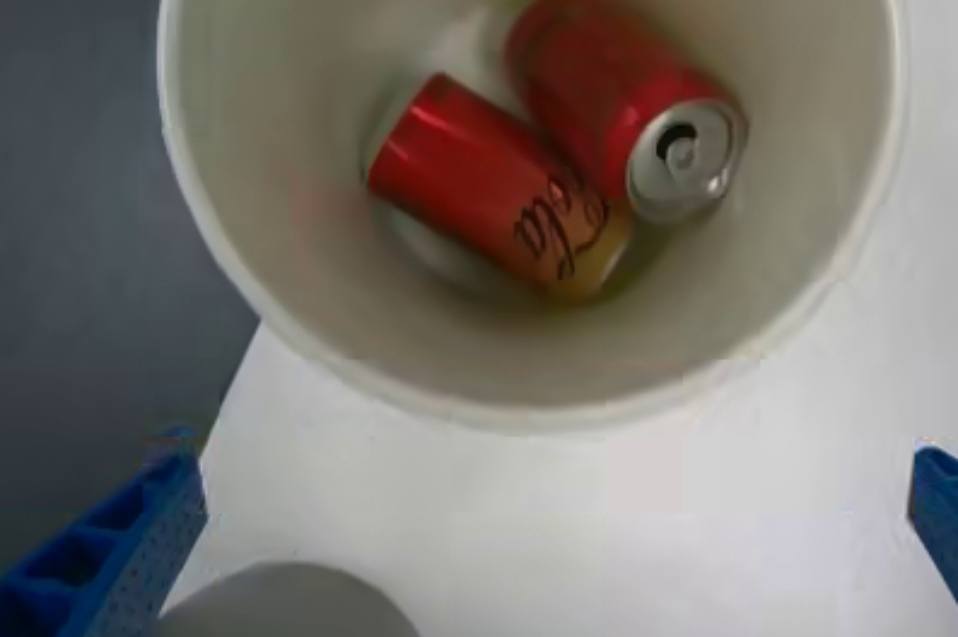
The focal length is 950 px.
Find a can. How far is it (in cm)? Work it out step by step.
Position in the image: (614, 95)
Opposite edges: (575, 161), (670, 46)
Span in the image = √((670 - 575)² + (161 - 46)²) = 149 px
True span ≈ 6.3 cm
Distance from the camera = focal length · true span / span in the image = 950 · 6.3 / 149 = 40.2 cm
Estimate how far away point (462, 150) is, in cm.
42.8
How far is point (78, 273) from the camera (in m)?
1.241
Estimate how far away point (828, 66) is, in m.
0.308
